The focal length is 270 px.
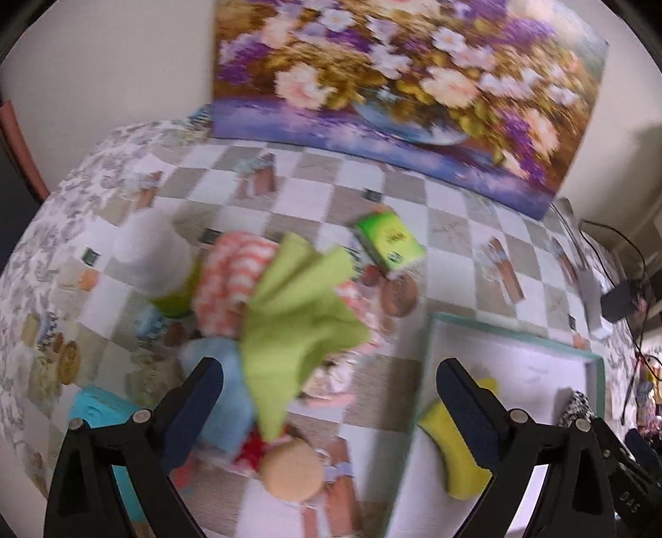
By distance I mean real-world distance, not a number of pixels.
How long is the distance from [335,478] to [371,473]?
0.098 ft

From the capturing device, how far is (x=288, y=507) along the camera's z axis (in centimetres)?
14.5

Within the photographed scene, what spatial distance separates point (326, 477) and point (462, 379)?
155 mm

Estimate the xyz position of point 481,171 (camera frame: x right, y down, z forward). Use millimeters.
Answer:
(231, -152, 341)

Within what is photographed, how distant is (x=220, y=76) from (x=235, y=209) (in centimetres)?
24.0

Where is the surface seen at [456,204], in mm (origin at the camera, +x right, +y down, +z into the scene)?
(177, -93, 338)

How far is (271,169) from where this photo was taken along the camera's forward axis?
34.3 cm

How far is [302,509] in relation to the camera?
0.145 metres

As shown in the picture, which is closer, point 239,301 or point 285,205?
point 239,301

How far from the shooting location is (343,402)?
0.605 ft

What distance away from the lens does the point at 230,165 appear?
1.135ft

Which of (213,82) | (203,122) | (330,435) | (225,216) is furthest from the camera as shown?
(203,122)

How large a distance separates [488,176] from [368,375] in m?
0.343

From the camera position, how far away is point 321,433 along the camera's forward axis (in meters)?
0.183

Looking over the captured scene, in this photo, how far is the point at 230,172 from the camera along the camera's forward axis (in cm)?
33.7

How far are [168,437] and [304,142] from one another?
1.318ft

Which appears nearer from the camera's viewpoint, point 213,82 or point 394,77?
point 394,77

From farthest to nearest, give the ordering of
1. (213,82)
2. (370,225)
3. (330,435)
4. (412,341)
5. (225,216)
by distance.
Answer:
(213,82) → (225,216) → (370,225) → (412,341) → (330,435)

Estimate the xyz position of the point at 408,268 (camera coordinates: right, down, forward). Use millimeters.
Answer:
(80, -1, 266)

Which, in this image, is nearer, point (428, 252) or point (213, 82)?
point (428, 252)

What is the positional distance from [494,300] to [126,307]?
15.99 inches

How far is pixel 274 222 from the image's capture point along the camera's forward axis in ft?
0.957

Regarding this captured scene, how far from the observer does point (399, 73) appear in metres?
0.276
